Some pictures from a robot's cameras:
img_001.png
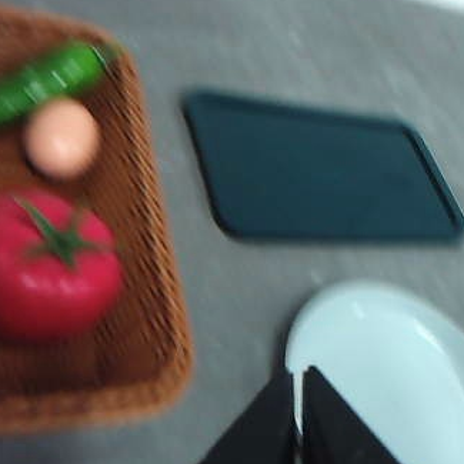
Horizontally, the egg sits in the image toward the left.
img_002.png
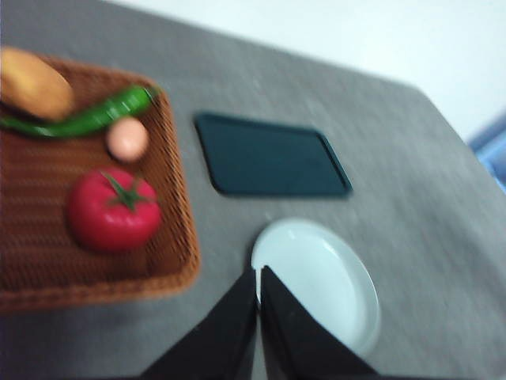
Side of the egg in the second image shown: left.
